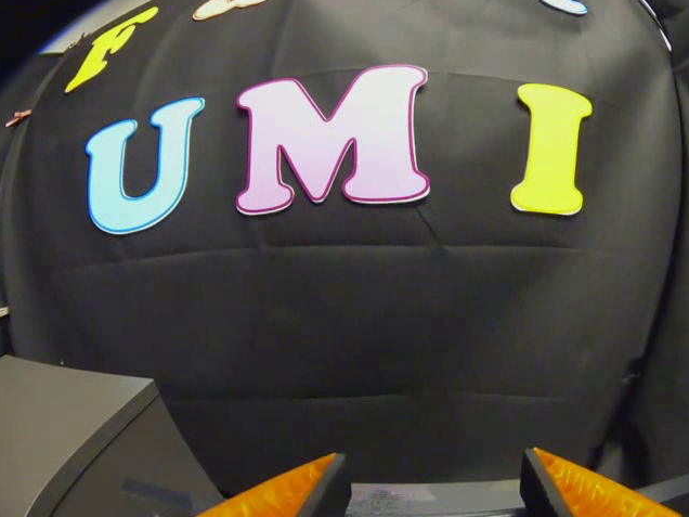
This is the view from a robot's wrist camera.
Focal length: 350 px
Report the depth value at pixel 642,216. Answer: 0.535 m
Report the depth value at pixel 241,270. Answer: 0.663 m
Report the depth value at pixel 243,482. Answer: 0.722 m
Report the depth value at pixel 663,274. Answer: 0.536 m
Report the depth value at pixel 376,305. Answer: 0.632 m
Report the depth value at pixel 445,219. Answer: 0.603 m
